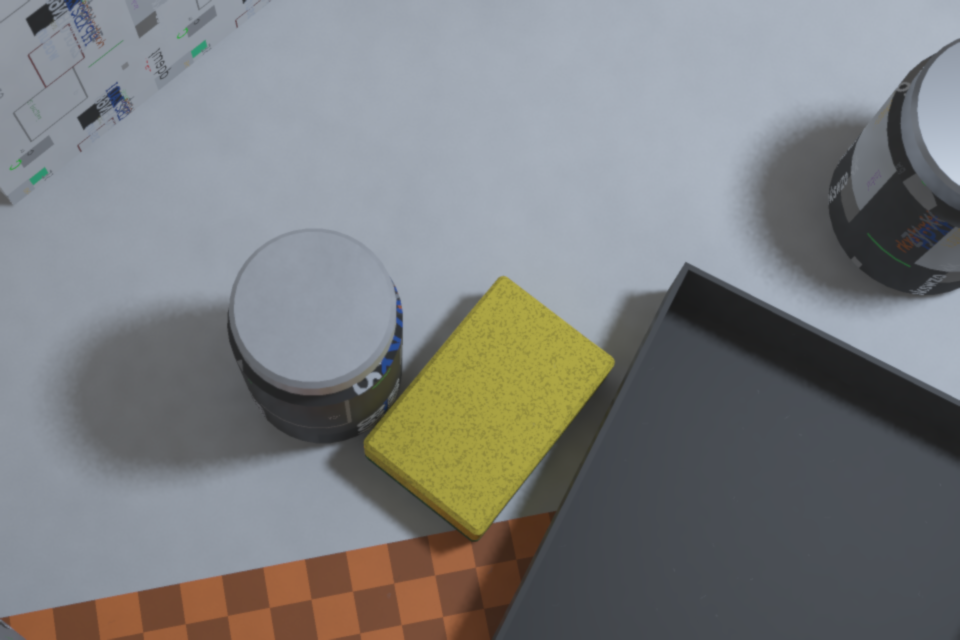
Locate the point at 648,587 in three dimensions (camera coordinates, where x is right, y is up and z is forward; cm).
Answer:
(6.8, -10.9, 59.9)

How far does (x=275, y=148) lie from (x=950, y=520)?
327 mm

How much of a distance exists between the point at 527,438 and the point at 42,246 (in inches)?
8.75

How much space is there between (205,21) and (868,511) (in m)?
0.347

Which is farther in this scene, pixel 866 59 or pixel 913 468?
pixel 866 59

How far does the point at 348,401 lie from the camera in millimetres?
538

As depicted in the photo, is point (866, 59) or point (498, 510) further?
point (866, 59)

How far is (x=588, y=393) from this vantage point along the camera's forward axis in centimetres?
59.5

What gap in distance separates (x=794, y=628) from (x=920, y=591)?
0.055 metres

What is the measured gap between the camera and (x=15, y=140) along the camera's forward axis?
587mm

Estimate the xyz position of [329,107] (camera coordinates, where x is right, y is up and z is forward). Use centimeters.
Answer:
(-6.6, 9.4, 65.0)

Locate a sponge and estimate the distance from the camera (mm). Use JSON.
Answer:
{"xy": [487, 408], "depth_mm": 590}

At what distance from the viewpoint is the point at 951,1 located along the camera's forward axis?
68.1 cm

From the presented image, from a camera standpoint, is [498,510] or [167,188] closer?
[498,510]

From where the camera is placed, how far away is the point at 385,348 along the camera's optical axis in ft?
1.723

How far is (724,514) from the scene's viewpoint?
60.8cm

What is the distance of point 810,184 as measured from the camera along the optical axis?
2.142ft

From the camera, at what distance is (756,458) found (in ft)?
2.019
